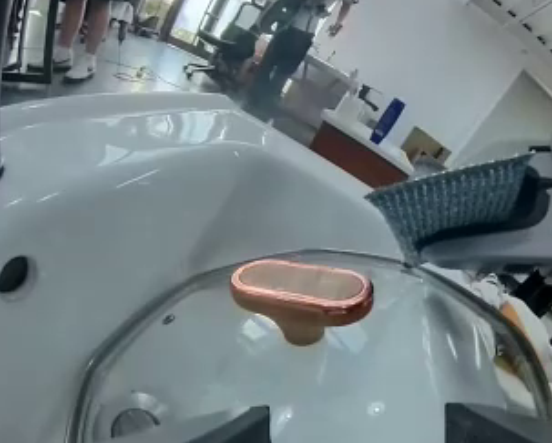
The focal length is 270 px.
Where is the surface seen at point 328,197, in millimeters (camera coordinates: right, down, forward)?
(60, -28, 317)

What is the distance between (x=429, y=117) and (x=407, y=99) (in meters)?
0.354

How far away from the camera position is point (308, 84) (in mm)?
3125

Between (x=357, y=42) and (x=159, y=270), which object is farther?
(x=357, y=42)

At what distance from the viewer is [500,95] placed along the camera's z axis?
2566 mm

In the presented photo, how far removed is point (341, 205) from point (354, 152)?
78.1 centimetres

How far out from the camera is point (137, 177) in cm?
20.7

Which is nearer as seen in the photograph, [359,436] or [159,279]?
[359,436]

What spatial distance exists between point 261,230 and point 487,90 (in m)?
3.769

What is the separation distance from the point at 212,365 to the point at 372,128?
3.528ft

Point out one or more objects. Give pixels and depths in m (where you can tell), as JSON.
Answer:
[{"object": "lid", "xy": [321, 422]}, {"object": "drain", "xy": [130, 418], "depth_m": 0.165}, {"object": "knob", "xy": [301, 292], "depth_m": 0.122}]

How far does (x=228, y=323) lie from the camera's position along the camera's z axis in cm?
24.9

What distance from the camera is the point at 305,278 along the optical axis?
0.434ft

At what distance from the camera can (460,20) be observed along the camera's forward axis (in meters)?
2.442

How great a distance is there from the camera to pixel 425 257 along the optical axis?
0.160 meters

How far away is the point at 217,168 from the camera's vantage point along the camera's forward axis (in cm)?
28.7

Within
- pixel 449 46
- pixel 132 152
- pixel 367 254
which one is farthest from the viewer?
pixel 449 46

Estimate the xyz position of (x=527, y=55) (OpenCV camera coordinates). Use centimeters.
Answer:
(279.4, -220.5, 223.3)
